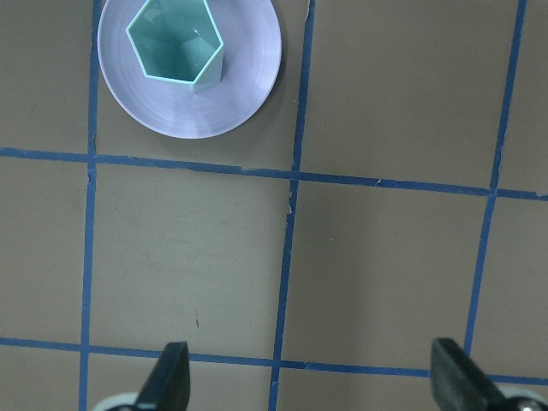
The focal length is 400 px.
how far to the plate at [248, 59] from gripper tips in each direction
Answer:
1.8 in left, 7.5 in up and 12.5 in forward
left or right of the gripper, the cup?
Answer:
left
Would the hand remain short of the cup following a 27 in forward move along its axis? Yes or no?
Answer:
no
